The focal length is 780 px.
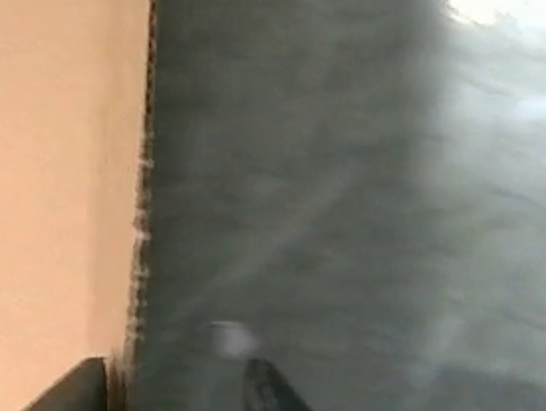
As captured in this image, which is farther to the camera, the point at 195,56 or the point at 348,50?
the point at 195,56

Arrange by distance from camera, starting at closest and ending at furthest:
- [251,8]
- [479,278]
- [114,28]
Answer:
[479,278]
[251,8]
[114,28]

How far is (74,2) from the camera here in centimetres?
20.8

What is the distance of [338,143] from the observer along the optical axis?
174 millimetres

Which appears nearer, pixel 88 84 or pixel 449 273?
pixel 449 273

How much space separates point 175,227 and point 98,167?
0.091 feet

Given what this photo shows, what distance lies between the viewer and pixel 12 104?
22.1cm

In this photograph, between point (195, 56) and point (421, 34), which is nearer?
point (421, 34)

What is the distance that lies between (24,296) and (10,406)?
34 mm

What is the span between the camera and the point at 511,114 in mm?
154

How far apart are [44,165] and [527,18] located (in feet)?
0.43

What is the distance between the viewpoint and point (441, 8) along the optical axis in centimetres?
16.0

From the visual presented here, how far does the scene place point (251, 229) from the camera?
18.8 centimetres

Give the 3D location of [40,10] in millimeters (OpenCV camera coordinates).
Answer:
(-64, -53, 214)

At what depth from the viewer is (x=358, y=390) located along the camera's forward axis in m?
0.18

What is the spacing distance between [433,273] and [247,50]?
0.216ft

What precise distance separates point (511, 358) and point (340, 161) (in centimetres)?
5.4

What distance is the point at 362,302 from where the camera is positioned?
17.5 centimetres

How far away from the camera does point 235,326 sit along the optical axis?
0.19m

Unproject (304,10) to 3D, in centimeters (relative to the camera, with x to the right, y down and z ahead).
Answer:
(0.6, -4.2, 17.5)

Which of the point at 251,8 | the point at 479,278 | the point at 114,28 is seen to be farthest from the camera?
the point at 114,28

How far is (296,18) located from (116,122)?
0.187 ft

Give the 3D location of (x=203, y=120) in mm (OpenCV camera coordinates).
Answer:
(-17, -20, 192)
